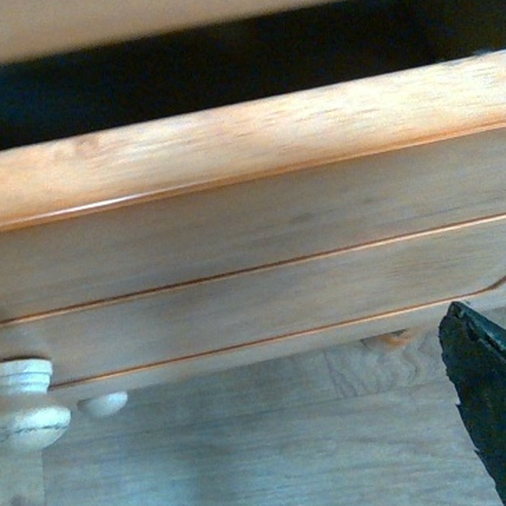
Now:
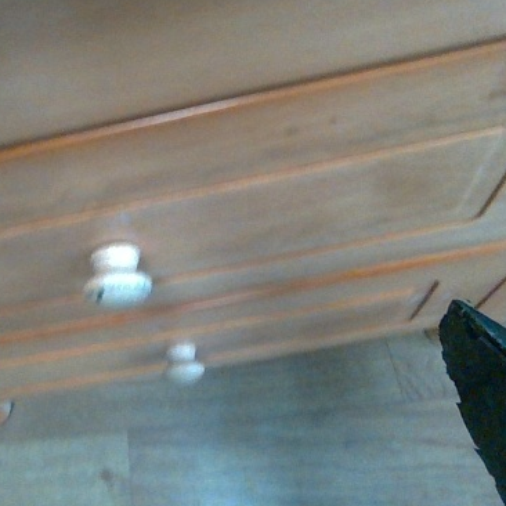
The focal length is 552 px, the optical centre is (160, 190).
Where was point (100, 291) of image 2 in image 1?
out of view
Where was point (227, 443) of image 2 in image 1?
[154, 456]
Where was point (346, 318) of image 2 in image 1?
hidden
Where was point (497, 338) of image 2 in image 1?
on the gripper
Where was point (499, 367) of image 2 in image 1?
on the gripper
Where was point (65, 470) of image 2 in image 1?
out of view
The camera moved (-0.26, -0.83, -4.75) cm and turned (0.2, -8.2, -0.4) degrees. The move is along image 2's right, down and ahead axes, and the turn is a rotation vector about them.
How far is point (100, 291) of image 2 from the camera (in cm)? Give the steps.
Same point in image 1: out of view, so can't triangulate
Depth ≈ 19.0 cm
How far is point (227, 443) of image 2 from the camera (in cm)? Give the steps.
Same point in image 1: (154, 456)
Lens distortion: small
Corrected for the turn = (154, 456) rotated by (-0.2, 8.2, 0.4) degrees = (232, 461)
Shift in y = 461 − 443 = 18 px
Pixels from centre = 461 − 190 = 271 px
Depth = (focal length × move down − pixels from centre × move ahead) ÷ shift = (552 × (-0.83) − 271 × (-4.75)) ÷ 18 = (-458.16 − (-1287.25)) ÷ 18 = 829.09 ÷ 18 = 46.1 cm
